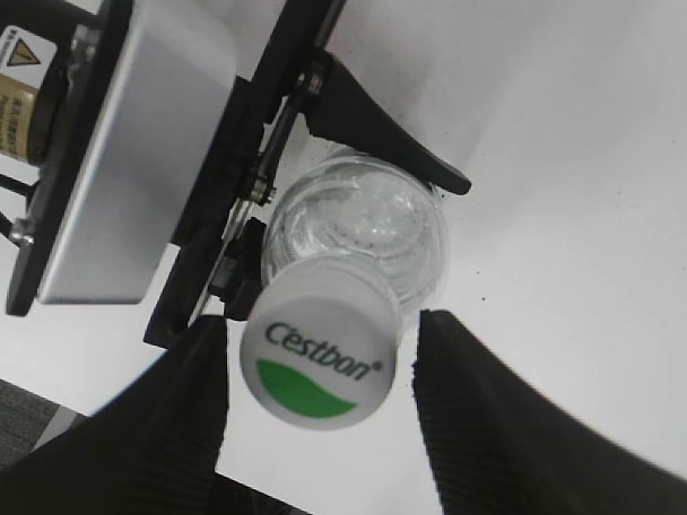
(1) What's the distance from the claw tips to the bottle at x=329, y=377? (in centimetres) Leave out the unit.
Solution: 1.2
